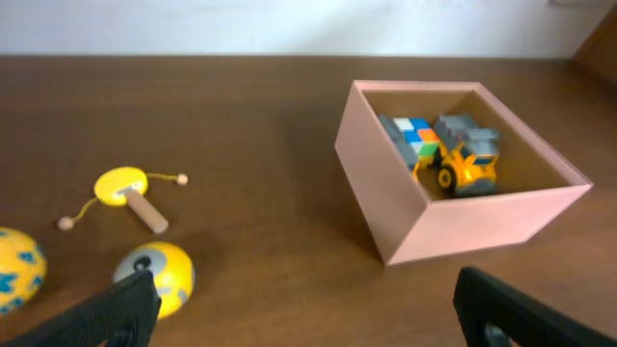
### With depth measured from the camera, does `depth(the yellow ball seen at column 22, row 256) > depth(the toy vehicle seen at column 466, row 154)` hold?
no

### If a sonar at the camera pinged, whose echo would come back last, the toy vehicle or the yellow ball?
the toy vehicle

### If a gripper meant to grasp the rightmost of the yellow ball or the toy vehicle in the image slipped onto the other one, which did it end up grasping?
the yellow ball

### From the camera's view, which way would the yellow ball have to be slid to move it toward the gripper, right or left?
right

### If you cut the photo in half but wanted to keep the toy vehicle, which half would you throw away, left or right?
left

